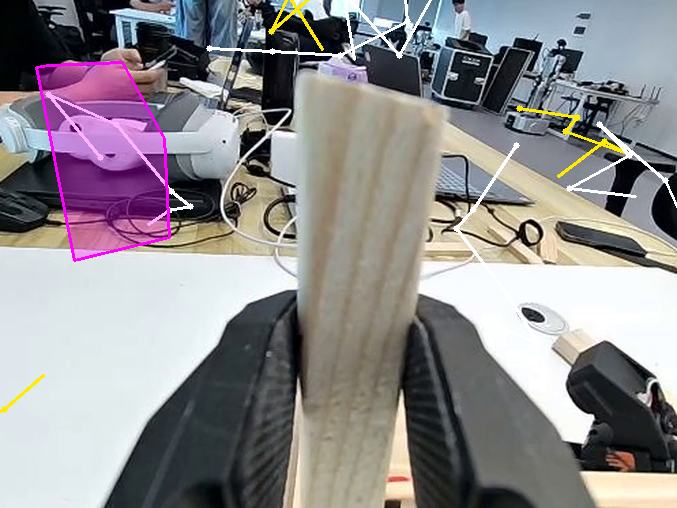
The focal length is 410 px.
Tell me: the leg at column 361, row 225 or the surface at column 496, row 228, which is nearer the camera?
the leg at column 361, row 225
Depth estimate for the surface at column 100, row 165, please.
about 0.525 metres
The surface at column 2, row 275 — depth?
about 0.344 metres
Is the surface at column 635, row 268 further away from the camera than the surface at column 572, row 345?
yes
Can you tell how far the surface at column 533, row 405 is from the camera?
about 0.059 metres
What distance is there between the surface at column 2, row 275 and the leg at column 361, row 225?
about 0.387 metres
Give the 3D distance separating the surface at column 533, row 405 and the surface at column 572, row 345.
about 0.390 metres
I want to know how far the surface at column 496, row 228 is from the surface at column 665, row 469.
about 0.531 metres
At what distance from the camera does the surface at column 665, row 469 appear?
about 0.172 metres
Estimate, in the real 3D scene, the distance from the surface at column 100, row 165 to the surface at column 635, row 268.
about 0.761 metres
